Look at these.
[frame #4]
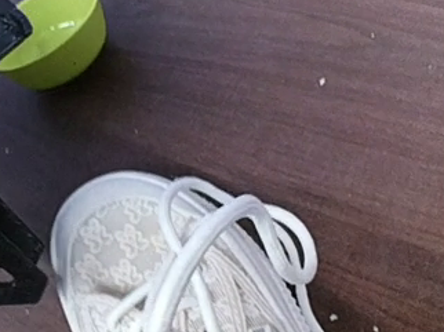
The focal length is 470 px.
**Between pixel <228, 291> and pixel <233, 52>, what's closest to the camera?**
pixel <228, 291>

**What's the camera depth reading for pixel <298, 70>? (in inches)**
approximately 12.2 in

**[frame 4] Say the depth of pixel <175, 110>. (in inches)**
approximately 12.7 in

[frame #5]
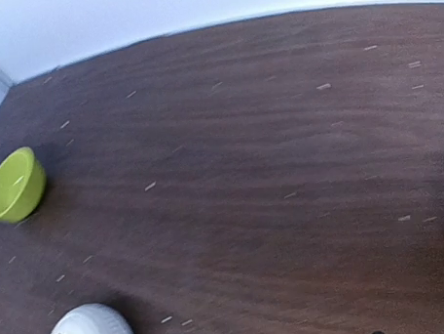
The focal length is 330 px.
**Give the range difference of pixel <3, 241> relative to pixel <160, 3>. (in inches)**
approximately -3.2 in

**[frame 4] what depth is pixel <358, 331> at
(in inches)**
approximately 8.2 in

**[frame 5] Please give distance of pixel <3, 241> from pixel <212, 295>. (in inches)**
approximately 14.4 in

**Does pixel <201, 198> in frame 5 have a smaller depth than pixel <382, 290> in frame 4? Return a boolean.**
false

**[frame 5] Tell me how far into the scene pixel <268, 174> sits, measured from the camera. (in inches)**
approximately 12.7 in

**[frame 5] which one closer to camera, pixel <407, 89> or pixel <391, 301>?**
pixel <391, 301>

